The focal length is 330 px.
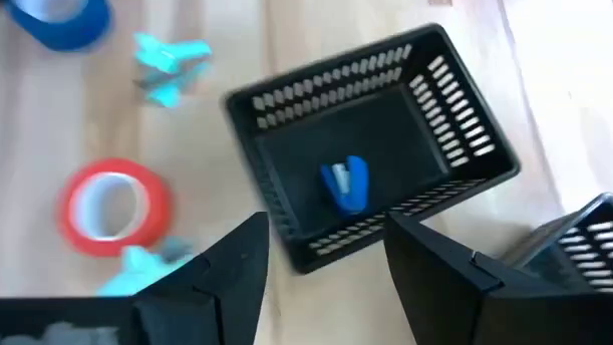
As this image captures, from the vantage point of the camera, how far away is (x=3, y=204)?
0.711 ft

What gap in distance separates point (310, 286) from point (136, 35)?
9.20 inches

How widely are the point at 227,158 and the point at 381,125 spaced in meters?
0.12

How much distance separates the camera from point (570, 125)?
0.28 m

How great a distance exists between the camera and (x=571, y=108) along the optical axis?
281 millimetres

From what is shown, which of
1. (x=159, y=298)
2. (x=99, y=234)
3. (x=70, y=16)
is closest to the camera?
(x=159, y=298)

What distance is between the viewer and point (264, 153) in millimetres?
240

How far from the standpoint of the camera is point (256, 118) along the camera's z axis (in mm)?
222

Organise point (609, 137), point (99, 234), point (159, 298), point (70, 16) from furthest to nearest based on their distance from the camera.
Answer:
1. point (609, 137)
2. point (70, 16)
3. point (99, 234)
4. point (159, 298)

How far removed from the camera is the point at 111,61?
0.818 feet

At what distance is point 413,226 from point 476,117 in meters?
0.16

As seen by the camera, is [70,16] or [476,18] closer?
[70,16]

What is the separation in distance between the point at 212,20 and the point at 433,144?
0.20 m

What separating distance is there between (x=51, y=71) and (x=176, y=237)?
0.522ft

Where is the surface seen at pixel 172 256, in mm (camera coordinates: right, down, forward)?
(-91, 57, 219)

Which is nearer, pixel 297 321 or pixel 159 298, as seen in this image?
pixel 159 298

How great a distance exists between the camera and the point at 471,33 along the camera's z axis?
289mm

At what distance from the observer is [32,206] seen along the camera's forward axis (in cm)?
21.8

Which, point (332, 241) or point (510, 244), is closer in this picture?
point (332, 241)

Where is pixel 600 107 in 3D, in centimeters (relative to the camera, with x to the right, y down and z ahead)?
(25.5, -5.6, 28.4)

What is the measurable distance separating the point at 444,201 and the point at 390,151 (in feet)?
0.22

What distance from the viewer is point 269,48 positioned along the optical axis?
0.27 metres

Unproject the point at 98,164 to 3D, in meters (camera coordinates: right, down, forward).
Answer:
(-0.131, -0.005, 0.205)
